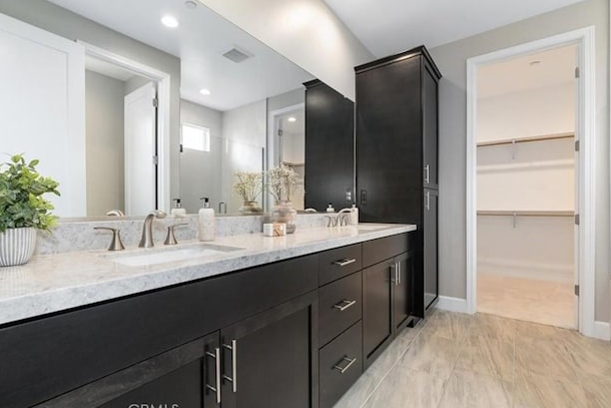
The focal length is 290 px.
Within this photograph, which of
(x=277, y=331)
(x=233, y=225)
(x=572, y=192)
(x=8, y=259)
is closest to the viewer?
(x=8, y=259)

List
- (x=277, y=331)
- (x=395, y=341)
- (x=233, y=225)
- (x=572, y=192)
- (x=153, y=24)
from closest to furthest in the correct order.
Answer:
(x=277, y=331)
(x=153, y=24)
(x=233, y=225)
(x=395, y=341)
(x=572, y=192)

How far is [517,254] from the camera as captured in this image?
4.38 meters

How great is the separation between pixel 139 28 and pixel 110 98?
36cm

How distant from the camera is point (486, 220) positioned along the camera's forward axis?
15.2 ft

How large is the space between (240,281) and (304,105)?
5.90 ft

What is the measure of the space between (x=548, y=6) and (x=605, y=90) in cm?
86

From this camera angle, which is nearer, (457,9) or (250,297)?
(250,297)

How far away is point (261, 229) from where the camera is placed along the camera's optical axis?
1.93m

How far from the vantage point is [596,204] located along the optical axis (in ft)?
7.91

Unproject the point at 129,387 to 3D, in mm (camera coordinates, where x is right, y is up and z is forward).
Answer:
(-416, -433, 686)

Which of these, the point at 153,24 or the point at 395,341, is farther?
the point at 395,341

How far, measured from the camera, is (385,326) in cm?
202

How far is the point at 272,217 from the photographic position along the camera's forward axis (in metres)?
1.91

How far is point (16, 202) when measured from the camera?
0.84 meters

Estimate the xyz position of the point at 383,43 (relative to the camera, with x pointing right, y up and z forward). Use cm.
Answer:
(82, 169, 311)

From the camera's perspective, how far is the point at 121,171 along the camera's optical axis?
4.13ft

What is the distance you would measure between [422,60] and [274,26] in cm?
135

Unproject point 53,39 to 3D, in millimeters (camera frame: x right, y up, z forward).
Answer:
(-947, 617, 1091)

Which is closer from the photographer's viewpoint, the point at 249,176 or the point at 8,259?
the point at 8,259

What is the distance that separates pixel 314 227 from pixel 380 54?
225 cm

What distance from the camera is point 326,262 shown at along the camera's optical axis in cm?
141

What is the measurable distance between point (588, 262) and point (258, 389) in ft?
9.34
